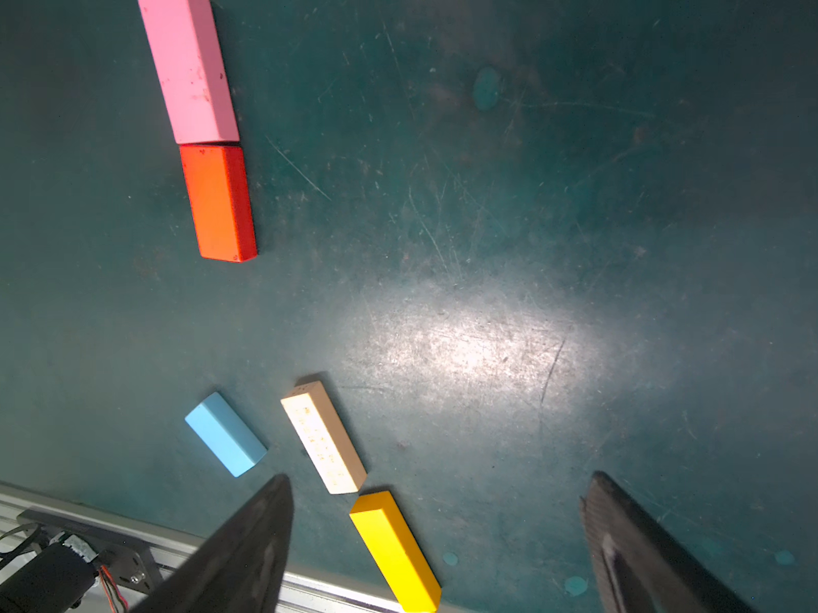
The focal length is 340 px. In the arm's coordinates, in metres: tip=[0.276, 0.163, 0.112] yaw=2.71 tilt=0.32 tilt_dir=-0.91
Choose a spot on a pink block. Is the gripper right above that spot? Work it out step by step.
Pink block: pixel (179, 24)
Spot straight below the gripper: (482, 339)
Gap right in the picture: about -0.148 m
Gap up in the picture: about 0.143 m
Picture right, in the arm's axes = (cos(yaw), sin(yaw)) = (cos(2.71), sin(2.71)) = (-0.908, 0.418)
Picture up, in the arm's axes = (-sin(yaw), cos(yaw)) = (-0.418, -0.908)
Move = gap right * picture right + gap up * picture up = -0.148 * (-0.908, 0.418) + 0.143 * (-0.418, -0.908) = (0.075, -0.192) m
Goal = tip + move = (0.276, 0.163) + (0.075, -0.192) = (0.351, -0.029) m
Distance to move = sqrt(0.075^2 + (-0.192)^2) = 0.206 m
Lined up (within 0.02 m)? 0.206 >= 0.02, so no
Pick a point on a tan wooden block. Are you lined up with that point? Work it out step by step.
Tan wooden block: pixel (309, 407)
Spot straight below the gripper: (482, 339)
Gap right in the picture: about -0.108 m
Gap up in the picture: about -0.053 m
Picture right, in the arm's axes = (cos(yaw), sin(yaw)) = (cos(2.71), sin(2.71)) = (-0.908, 0.418)
Picture up, in the arm's axes = (-sin(yaw), cos(yaw)) = (-0.418, -0.908)
Move = gap right * picture right + gap up * picture up = -0.108 * (-0.908, 0.418) + (-0.053) * (-0.418, -0.908) = (0.120, 0.003) m
Goal = tip + move = (0.276, 0.163) + (0.120, 0.003) = (0.396, 0.166) m
Distance to move = sqrt(0.120^2 + 0.003^2) = 0.120 m
Lined up (within 0.02 m)? 0.120 >= 0.02, so no
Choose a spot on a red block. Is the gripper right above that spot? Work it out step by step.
Red block: pixel (213, 164)
Spot straight below the gripper: (482, 339)
Gap right in the picture: about -0.146 m
Gap up in the picture: about 0.085 m
Picture right, in the arm's axes = (cos(yaw), sin(yaw)) = (cos(2.71), sin(2.71)) = (-0.908, 0.418)
Picture up, in the arm's axes = (-sin(yaw), cos(yaw)) = (-0.418, -0.908)
Move = gap right * picture right + gap up * picture up = -0.146 * (-0.908, 0.418) + 0.085 * (-0.418, -0.908) = (0.097, -0.138) m
Goal = tip + move = (0.276, 0.163) + (0.097, -0.138) = (0.373, 0.025) m
Distance to move = sqrt(0.097^2 + (-0.138)^2) = 0.169 m
Lined up (within 0.02 m)? 0.169 >= 0.02, so no
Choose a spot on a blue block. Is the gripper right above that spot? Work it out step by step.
Blue block: pixel (217, 424)
Spot straight below the gripper: (482, 339)
Gap right in the picture: about -0.190 m
Gap up in the picture: about -0.083 m
Picture right, in the arm's axes = (cos(yaw), sin(yaw)) = (cos(2.71), sin(2.71)) = (-0.908, 0.418)
Picture up, in the arm's axes = (-sin(yaw), cos(yaw)) = (-0.418, -0.908)
Move = gap right * picture right + gap up * picture up = -0.190 * (-0.908, 0.418) + (-0.083) * (-0.418, -0.908) = (0.207, -0.004) m
Goal = tip + move = (0.276, 0.163) + (0.207, -0.004) = (0.483, 0.159) m
Distance to move = sqrt(0.207^2 + (-0.004)^2) = 0.207 m
Lined up (within 0.02 m)? 0.207 >= 0.02, so no
